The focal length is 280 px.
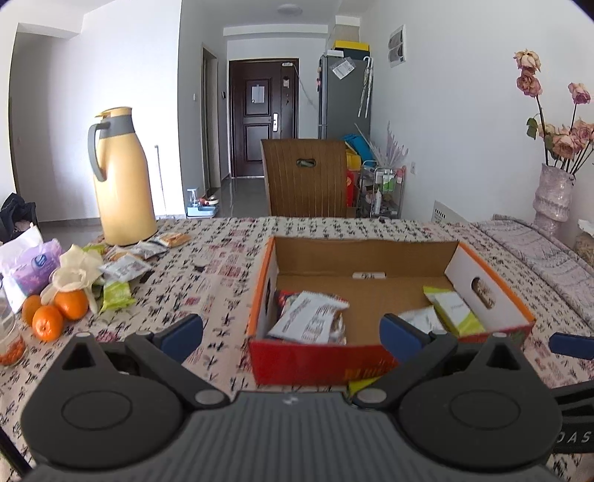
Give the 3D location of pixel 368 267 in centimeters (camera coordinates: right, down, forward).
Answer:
(12.6, 3.2, 44.7)

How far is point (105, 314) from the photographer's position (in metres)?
0.34

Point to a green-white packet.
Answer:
(455,310)

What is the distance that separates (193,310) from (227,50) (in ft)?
15.93

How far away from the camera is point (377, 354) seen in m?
0.23

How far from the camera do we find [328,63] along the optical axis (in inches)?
98.13

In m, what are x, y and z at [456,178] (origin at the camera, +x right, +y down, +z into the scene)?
(0.889, -0.375, 1.282)

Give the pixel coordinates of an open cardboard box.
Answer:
(483, 267)

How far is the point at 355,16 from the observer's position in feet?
8.55

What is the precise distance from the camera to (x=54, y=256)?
0.35 metres

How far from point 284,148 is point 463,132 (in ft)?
3.07

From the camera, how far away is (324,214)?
1.26 m

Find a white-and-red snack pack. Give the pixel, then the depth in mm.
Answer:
(308, 319), 290 mm

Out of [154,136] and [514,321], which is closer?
[514,321]

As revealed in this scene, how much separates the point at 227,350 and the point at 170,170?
2650mm

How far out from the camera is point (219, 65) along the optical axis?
11.387 ft

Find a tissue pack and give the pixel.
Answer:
[32, 265]

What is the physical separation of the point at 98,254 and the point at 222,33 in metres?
4.55

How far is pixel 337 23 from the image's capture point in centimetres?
273.0

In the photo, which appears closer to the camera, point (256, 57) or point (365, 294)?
point (365, 294)

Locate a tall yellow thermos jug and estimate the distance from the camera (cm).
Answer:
[121,178], 49.6 cm

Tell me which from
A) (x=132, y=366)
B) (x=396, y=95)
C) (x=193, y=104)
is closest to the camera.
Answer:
(x=132, y=366)

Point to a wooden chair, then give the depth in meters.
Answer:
[306, 178], 1.188 meters
